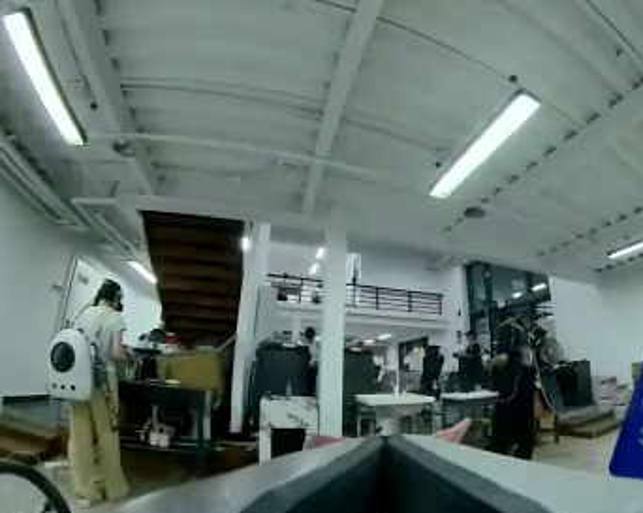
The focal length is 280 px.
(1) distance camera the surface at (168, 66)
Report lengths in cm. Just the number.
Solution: 183.0
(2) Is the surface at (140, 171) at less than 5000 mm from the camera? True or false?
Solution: true
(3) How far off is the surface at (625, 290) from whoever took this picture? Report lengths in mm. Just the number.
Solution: 3119
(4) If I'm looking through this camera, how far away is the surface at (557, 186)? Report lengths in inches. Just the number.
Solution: 92.4
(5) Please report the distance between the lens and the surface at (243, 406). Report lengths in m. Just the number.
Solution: 2.699
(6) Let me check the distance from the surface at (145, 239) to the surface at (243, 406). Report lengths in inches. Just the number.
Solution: 95.9
